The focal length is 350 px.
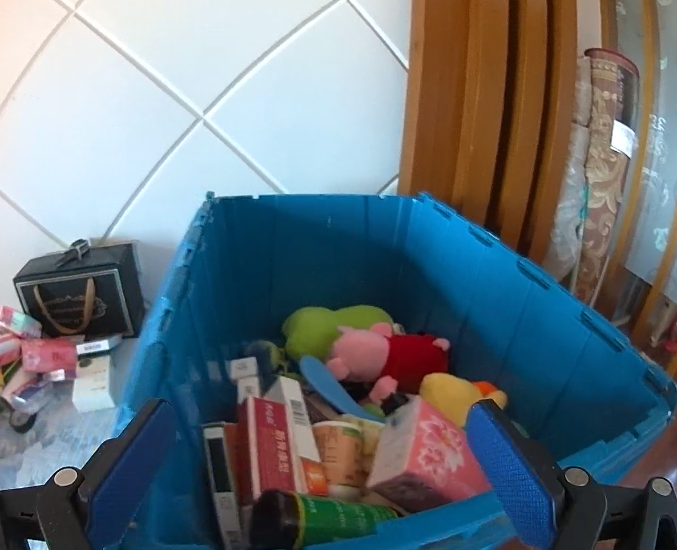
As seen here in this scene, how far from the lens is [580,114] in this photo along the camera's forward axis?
31.32 inches

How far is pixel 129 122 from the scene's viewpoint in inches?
23.03

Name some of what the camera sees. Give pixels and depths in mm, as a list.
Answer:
- pink tissue box (428, 457): 231 mm
- green bottle (329, 520): 180 mm
- crate (500, 274): 422 mm

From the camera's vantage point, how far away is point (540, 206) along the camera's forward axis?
0.832m

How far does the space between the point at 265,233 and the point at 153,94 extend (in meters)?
0.385

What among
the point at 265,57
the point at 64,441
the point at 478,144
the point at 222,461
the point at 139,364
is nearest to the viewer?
the point at 139,364

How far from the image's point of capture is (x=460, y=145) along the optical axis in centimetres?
72.2

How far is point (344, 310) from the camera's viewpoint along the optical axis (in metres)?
0.639

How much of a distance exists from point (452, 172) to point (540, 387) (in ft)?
1.811

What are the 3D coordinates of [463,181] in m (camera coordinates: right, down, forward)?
(0.283, -0.214, 0.742)

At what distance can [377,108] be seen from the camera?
745 mm

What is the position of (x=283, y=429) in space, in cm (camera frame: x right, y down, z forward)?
(-4.6, 13.2, 28.0)

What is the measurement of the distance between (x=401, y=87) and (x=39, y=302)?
0.930m

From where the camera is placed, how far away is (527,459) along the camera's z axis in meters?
0.073

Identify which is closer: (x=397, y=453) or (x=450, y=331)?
(x=397, y=453)

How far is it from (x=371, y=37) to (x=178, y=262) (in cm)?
67.1

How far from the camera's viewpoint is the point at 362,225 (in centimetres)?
65.0

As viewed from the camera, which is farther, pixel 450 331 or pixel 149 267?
pixel 149 267
